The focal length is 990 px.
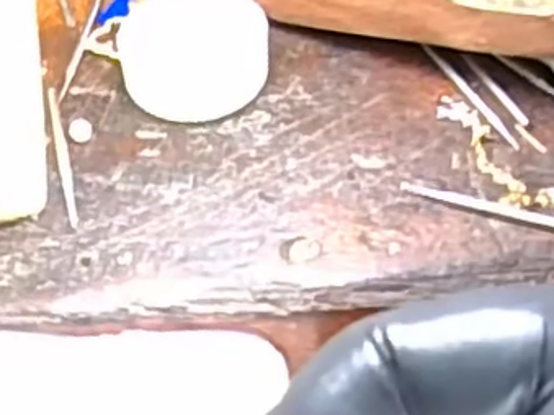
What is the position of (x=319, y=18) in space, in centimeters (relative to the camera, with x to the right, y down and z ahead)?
(1.0, -4.3, 22.2)

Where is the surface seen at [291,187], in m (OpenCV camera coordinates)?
(0.003, -0.004, 0.200)

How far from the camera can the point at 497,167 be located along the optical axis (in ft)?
0.658

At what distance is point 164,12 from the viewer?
0.712 ft

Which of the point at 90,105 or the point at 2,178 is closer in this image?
the point at 2,178

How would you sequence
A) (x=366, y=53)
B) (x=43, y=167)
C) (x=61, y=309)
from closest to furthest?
(x=61, y=309) < (x=43, y=167) < (x=366, y=53)

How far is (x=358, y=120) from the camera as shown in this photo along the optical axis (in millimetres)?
212

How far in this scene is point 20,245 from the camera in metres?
0.193

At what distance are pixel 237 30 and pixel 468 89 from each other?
0.052 meters

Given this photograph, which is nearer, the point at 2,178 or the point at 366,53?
the point at 2,178

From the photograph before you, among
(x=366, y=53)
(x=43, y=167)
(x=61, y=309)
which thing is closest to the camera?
(x=61, y=309)

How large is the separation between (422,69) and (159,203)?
6.7 centimetres

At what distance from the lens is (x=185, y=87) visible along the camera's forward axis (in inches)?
8.52

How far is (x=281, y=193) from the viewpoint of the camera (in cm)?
19.9

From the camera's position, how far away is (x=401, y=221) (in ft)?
0.635

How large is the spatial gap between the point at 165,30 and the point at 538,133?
8.2 cm

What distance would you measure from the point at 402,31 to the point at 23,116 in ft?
0.275

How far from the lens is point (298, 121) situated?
0.212 metres

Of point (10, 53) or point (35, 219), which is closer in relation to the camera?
point (35, 219)

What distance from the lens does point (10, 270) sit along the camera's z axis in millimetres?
189

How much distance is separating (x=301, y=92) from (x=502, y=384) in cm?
12.1

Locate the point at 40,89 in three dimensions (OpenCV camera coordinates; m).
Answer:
(-0.054, -0.027, 0.220)

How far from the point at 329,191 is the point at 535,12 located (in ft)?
0.172
